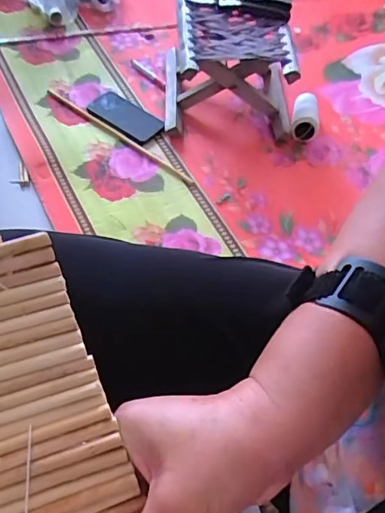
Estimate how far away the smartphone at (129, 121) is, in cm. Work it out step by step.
Edges: (95, 98), (156, 136)
True size across the view ≈ 14.6 cm
Size in the image = √((156 − 95)² + (136 − 98)²) = 72 px
Focal length ≈ 490 px
Distance = focal length × true size / size in the image = 490 × 14.6 / 72 = 99.4 cm
